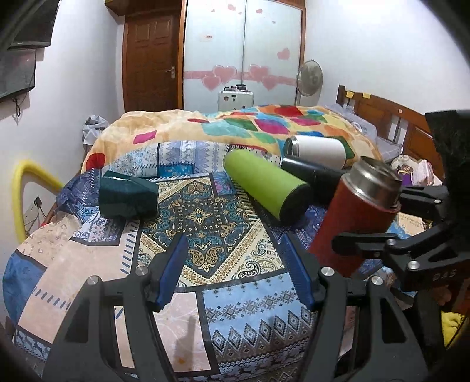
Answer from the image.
Q1. Suppose the image is mirrored across its vertical midline. Is the black cup at (317, 179) then left or right of centre?
A1. Left.

Q2. If each object's y is its pixel distance from the top edge of the image, which is farther from zero, the dark teal cup at (127, 195) or the fan?
A2. The dark teal cup.

Q3. From the camera's view, to catch the dark teal cup at (127, 195) before it topples sideways into the black cup at (317, 179), put the support on its right or left side?
A3. Right.

Q4. If you rotated the image a full 360 degrees, which side of the dark teal cup at (127, 195) would the white cup at (317, 148) be on, left or right?
A4. Right.

Q5. To slip past the red cup at (352, 214) without contact, should the gripper travel along the right or left part of the frame?
A5. Left.

